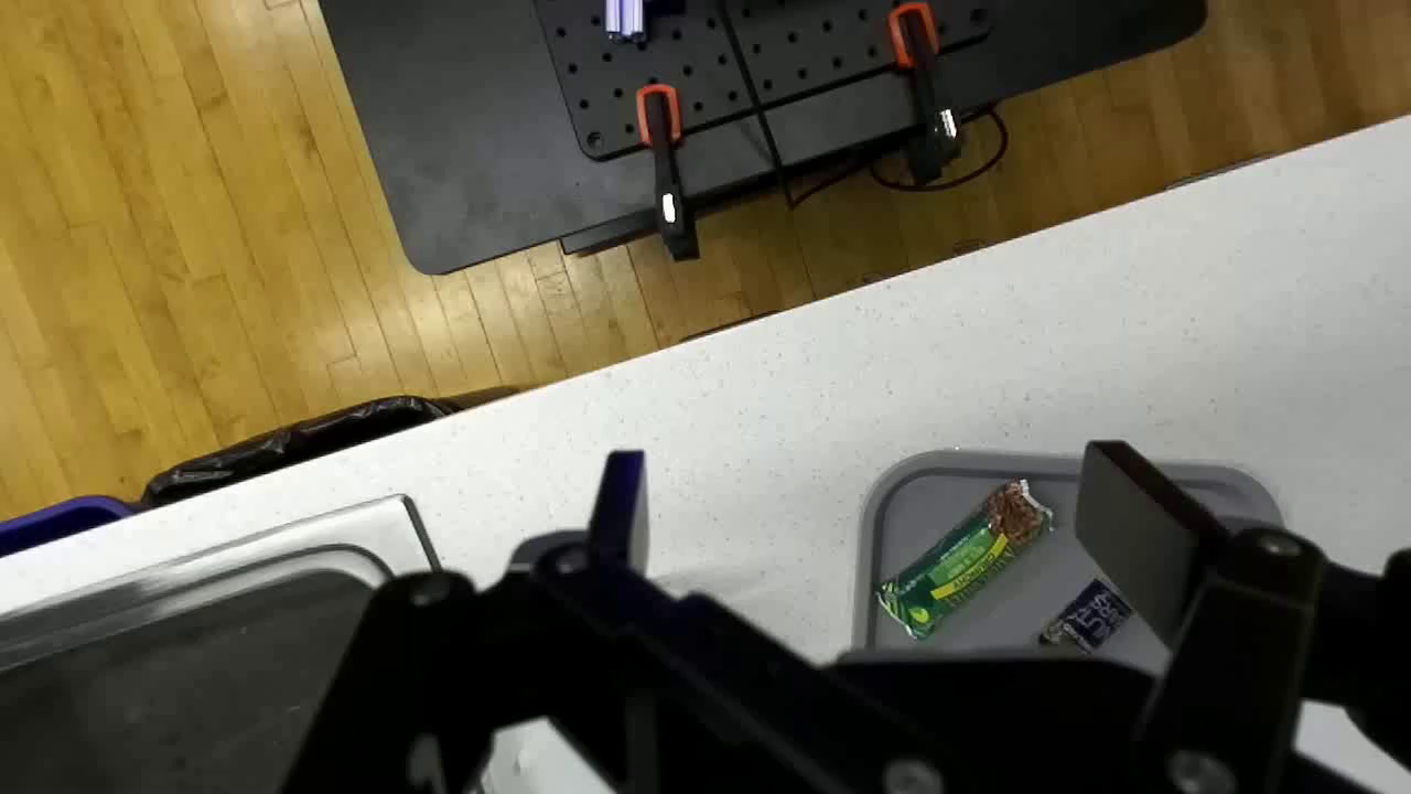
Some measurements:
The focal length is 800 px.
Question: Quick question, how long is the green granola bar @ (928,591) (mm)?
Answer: About 130 mm

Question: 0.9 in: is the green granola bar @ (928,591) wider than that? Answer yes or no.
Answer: Yes

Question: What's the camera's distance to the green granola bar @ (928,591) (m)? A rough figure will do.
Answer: About 0.57 m

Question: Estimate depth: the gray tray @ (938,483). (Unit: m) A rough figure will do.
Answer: About 0.59 m

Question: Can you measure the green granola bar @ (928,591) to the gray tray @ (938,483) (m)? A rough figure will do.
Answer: About 0.08 m

